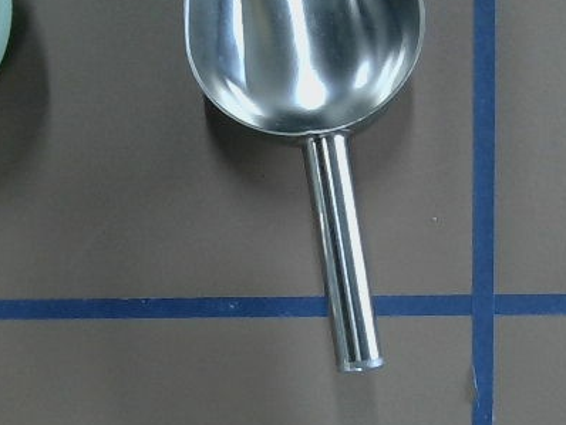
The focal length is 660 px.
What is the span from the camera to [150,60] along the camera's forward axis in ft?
1.045

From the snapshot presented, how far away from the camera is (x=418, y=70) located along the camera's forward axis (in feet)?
1.005

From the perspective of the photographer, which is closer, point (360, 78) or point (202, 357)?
point (360, 78)

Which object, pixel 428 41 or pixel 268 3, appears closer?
pixel 268 3

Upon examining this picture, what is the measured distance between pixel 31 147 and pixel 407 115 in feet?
0.586

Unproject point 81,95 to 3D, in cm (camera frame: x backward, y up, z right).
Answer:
(-32.1, 5.5, -9.5)

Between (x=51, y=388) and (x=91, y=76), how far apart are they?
0.152m

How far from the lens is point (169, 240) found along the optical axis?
31.6cm

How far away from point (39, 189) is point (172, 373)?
10.9 centimetres

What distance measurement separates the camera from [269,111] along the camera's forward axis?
0.910 feet

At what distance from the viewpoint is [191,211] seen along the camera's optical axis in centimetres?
31.5

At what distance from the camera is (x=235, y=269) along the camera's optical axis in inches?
12.31

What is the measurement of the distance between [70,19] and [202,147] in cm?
8.7

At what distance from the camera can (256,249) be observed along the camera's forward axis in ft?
1.024

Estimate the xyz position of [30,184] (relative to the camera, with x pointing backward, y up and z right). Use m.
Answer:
(-0.323, 0.013, -0.121)

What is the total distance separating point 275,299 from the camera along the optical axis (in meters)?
0.310

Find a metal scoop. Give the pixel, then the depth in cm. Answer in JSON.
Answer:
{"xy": [306, 30], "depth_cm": 28.2}

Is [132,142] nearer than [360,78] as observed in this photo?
No
